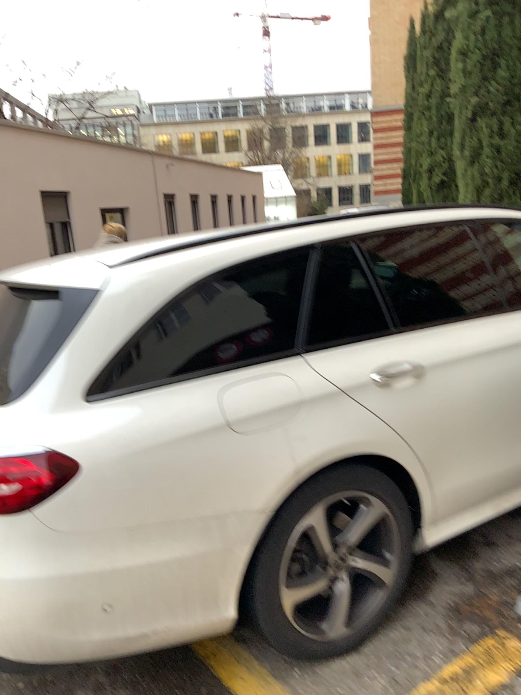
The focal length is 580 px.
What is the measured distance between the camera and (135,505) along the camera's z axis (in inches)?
60.9

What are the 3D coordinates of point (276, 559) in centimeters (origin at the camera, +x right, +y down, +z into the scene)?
(5, 67, 176)

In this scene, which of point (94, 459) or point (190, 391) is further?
point (190, 391)

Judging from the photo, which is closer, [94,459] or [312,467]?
[94,459]

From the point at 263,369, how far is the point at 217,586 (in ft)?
2.13

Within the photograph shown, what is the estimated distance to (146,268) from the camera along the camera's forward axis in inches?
71.2

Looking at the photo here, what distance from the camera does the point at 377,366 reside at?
195 centimetres

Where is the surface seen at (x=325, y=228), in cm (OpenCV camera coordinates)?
(25, -41, 213)

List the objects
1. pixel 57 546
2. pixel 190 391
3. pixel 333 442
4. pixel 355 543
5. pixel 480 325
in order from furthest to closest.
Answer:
pixel 480 325 → pixel 355 543 → pixel 333 442 → pixel 190 391 → pixel 57 546

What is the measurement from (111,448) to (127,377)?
0.22 metres

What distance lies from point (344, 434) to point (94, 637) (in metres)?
0.92

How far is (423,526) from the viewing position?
2.11 m

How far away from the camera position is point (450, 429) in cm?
208

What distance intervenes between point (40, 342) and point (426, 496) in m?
1.41

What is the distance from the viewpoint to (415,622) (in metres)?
2.06

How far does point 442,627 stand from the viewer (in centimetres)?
202

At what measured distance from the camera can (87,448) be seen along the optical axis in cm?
152

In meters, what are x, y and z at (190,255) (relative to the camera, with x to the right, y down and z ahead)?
(-0.23, -0.28, 1.89)

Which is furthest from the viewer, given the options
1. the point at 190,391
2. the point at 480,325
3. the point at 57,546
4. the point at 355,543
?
the point at 480,325

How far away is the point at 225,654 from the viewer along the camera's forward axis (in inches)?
77.9

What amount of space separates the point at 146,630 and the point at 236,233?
1.24 metres

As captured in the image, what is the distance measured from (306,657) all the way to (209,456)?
0.81 m

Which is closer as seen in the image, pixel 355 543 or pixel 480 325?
pixel 355 543
